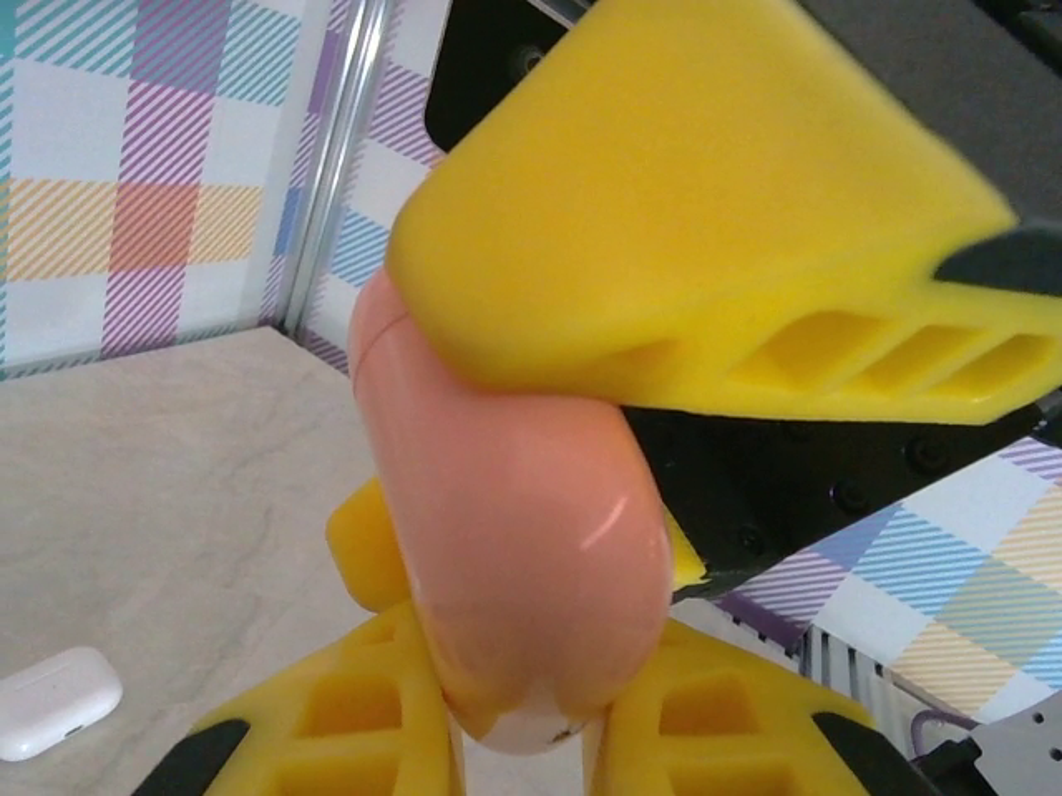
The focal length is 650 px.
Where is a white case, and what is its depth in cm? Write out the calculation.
Position in the image: (72, 689)
Edges: (33, 666), (69, 737)
Apparent size = √((69 - 33)² + (737 - 666)²) = 80 px
Actual size ≈ 4.2 cm
Distance = focal length · actual size / apparent size = 650 · 4.2 / 80 = 34.1 cm
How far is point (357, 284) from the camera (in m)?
0.831
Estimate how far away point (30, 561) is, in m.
0.412
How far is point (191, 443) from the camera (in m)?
0.567
